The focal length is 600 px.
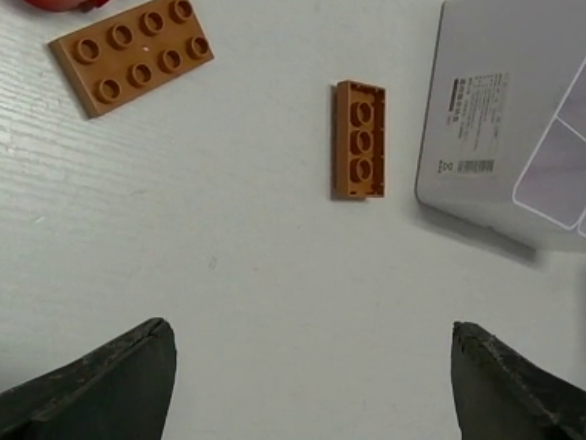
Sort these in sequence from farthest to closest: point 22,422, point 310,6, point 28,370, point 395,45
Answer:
point 395,45
point 310,6
point 28,370
point 22,422

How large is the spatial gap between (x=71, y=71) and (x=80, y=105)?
0.046 feet

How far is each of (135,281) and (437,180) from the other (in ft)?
0.68

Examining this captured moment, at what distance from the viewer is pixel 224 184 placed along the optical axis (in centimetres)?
29.6

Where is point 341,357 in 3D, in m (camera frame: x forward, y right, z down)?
(0.351, 0.029, 0.082)

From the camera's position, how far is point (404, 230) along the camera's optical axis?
388mm

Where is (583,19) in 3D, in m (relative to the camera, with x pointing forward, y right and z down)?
(0.330, 0.161, -0.111)

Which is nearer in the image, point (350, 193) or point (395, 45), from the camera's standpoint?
point (350, 193)

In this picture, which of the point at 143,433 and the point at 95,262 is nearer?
the point at 143,433

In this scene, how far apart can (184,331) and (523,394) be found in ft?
0.69

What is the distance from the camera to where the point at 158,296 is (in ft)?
0.89

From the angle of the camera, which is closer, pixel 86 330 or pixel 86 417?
pixel 86 417

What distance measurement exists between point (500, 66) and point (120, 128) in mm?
231

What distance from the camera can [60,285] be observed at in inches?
9.60

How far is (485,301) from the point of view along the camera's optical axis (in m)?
0.46

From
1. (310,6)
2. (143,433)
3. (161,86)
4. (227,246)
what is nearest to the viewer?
(143,433)

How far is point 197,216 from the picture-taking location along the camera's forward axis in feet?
0.94

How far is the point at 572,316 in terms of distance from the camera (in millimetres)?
569

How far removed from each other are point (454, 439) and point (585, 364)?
0.24m

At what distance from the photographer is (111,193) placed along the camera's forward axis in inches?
10.15

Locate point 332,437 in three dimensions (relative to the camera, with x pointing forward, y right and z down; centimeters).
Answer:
(34.7, 2.3, 12.9)

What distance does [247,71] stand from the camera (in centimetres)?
30.5

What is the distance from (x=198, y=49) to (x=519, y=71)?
19.3 centimetres
